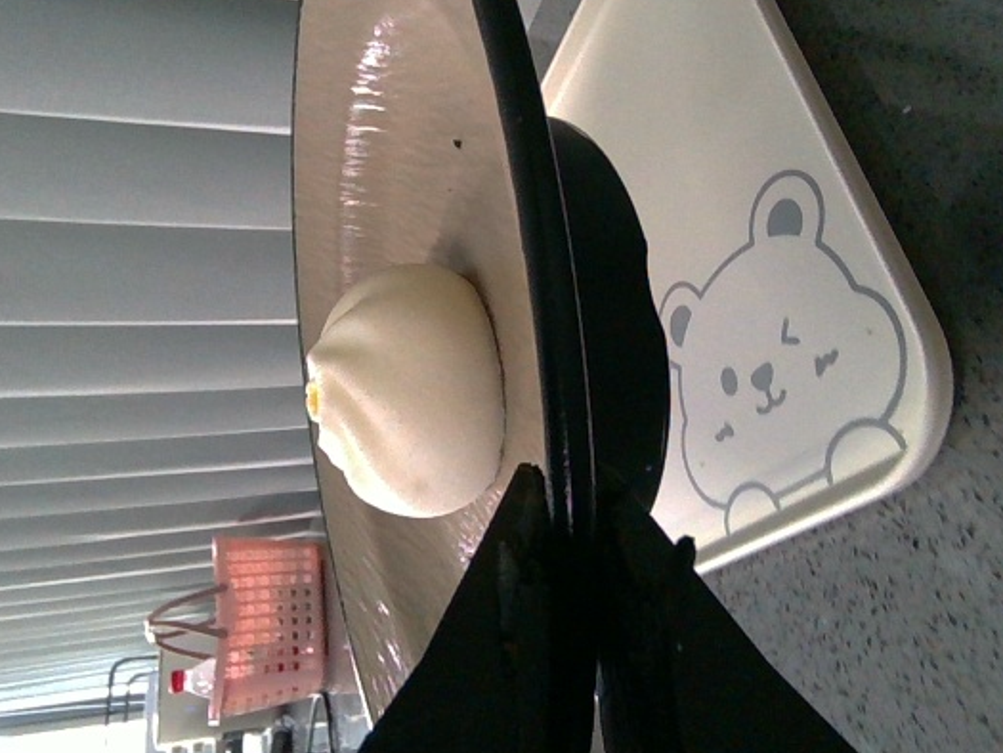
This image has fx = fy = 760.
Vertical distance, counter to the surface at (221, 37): 17.6 centimetres
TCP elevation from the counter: 12.9 centimetres
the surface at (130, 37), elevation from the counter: 22.6 centimetres
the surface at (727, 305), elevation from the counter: 0.0 centimetres
